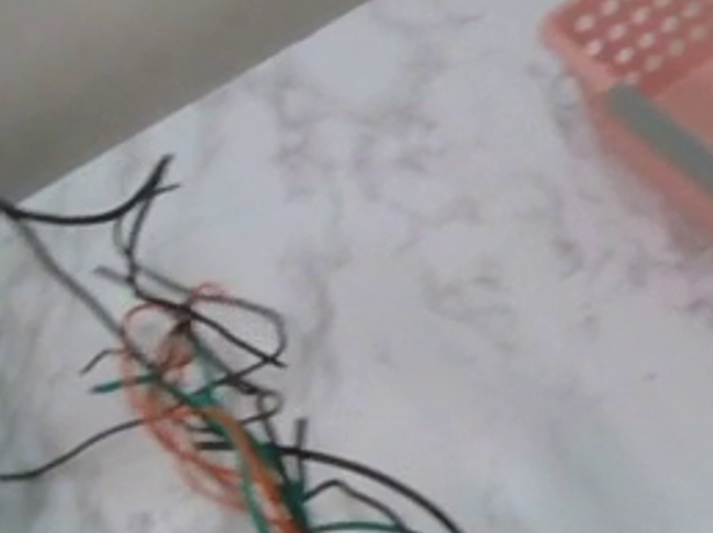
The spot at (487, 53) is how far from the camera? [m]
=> Somewhere near 0.64 metres.
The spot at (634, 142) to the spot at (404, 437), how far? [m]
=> 0.17 metres
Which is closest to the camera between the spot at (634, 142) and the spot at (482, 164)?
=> That's the spot at (634, 142).
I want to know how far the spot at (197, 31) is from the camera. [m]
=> Looks like 0.76 metres.
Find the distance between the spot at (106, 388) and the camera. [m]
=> Roughly 0.58 metres from the viewpoint.
